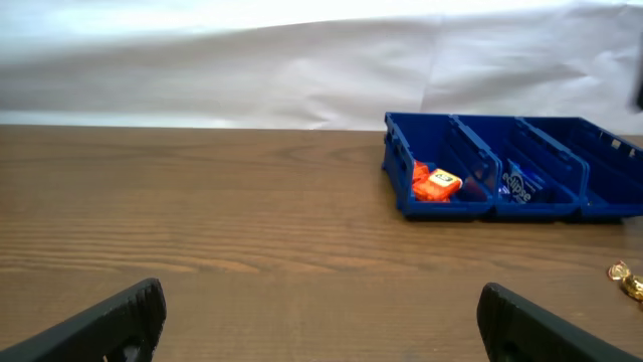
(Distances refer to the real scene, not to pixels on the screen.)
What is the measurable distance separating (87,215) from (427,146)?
46.9cm

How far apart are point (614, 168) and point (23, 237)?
0.72m

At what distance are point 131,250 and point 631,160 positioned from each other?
597mm

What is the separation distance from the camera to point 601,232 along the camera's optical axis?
0.39 meters

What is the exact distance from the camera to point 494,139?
0.49m

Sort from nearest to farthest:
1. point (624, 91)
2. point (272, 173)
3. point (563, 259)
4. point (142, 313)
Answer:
point (142, 313) → point (563, 259) → point (272, 173) → point (624, 91)

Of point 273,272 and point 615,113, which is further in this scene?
point 615,113

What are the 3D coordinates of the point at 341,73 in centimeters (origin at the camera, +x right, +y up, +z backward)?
(4.6, 18.8, -56.6)

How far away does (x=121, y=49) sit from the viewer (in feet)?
1.78

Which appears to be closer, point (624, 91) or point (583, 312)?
point (583, 312)

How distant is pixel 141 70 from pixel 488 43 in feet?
1.95

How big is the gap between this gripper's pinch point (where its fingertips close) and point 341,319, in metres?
0.20

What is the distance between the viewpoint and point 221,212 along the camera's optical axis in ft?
1.31

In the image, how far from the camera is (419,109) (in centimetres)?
60.4

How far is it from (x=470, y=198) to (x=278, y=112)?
1.186 ft

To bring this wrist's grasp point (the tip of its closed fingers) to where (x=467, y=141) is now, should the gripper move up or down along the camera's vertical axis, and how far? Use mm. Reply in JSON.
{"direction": "up", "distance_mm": 88}

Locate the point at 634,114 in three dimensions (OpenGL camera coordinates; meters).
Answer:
(0.615, 0.130, -0.621)

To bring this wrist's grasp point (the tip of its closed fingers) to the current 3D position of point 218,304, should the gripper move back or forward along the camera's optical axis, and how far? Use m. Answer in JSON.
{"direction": "forward", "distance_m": 0.194}

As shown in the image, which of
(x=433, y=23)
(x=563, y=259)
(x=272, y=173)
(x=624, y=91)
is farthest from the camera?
(x=624, y=91)

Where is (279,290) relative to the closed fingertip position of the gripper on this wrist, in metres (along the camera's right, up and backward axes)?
(-0.033, -0.066, -0.209)

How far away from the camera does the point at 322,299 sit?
297 mm

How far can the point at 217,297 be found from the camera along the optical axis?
297 millimetres

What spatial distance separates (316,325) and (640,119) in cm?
76.1

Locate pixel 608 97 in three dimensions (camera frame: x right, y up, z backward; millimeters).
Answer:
(547, 158, -601)

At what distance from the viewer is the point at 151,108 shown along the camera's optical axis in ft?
1.96

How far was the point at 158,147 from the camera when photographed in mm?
547

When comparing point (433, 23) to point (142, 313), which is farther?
point (433, 23)
